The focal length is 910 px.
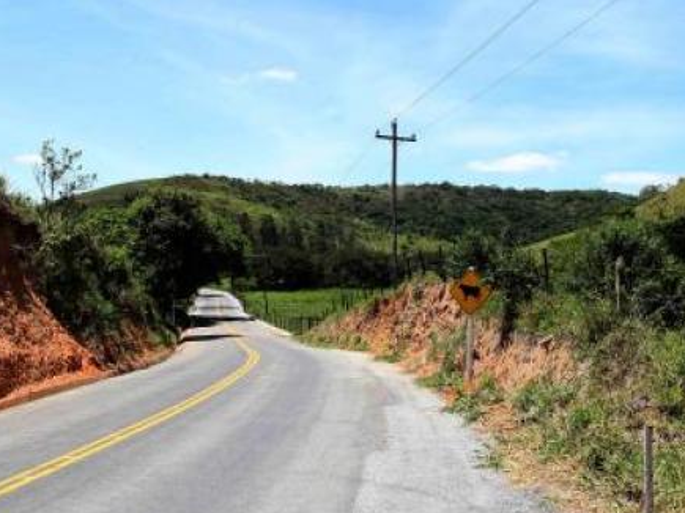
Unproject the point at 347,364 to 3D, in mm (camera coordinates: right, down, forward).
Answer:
(188, 3919, 33185)

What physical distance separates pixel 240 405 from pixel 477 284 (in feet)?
25.6

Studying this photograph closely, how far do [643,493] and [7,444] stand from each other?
29.7 ft

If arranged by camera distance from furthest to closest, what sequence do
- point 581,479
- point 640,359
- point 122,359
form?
point 122,359, point 640,359, point 581,479

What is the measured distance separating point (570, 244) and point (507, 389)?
19.2 m

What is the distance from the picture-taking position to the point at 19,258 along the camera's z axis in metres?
25.4

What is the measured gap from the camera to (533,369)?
18.6 metres

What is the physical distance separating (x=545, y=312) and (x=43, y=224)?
15357mm

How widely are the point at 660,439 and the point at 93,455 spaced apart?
7132mm

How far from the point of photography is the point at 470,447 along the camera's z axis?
43.5 ft

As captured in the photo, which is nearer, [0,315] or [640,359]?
[640,359]

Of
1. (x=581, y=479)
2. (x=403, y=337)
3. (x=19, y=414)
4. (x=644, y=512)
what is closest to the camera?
(x=644, y=512)

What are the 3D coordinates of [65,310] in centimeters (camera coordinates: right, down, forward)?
(-835, 163, 2797)

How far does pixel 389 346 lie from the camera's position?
42.2 meters

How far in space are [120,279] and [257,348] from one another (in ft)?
28.2

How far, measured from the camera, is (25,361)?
21.4 meters

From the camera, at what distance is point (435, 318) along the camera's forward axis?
38286mm

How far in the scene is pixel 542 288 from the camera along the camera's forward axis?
80.6 ft

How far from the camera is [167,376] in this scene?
86.8 feet

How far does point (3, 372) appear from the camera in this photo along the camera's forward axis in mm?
19826

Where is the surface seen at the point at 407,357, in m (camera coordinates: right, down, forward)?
(2.55, 3.98, 35.69)

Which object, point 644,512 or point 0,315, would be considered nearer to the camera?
point 644,512

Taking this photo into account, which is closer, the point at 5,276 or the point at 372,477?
the point at 372,477
